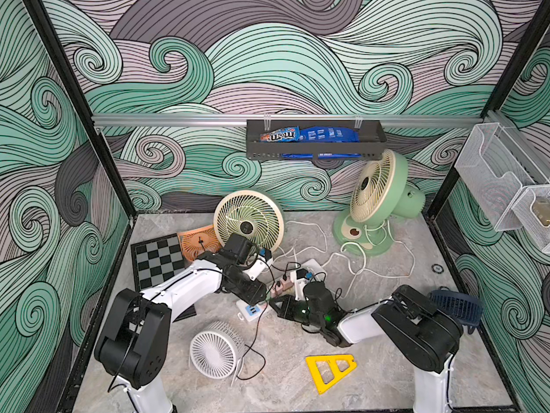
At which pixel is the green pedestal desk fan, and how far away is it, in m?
(381, 196), 0.880 m
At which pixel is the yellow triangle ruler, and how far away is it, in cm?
(338, 375), 83.3 cm
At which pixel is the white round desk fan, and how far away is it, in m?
(215, 353), 0.787 m
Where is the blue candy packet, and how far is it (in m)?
(315, 133), 0.932 m
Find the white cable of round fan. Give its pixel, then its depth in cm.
(294, 252), 109.8 cm
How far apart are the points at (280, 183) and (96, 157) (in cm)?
62.7
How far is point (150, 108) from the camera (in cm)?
96.4
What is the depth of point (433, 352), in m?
0.499
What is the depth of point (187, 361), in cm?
83.3
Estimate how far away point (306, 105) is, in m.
0.949
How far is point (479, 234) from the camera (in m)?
1.013
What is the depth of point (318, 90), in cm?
91.8
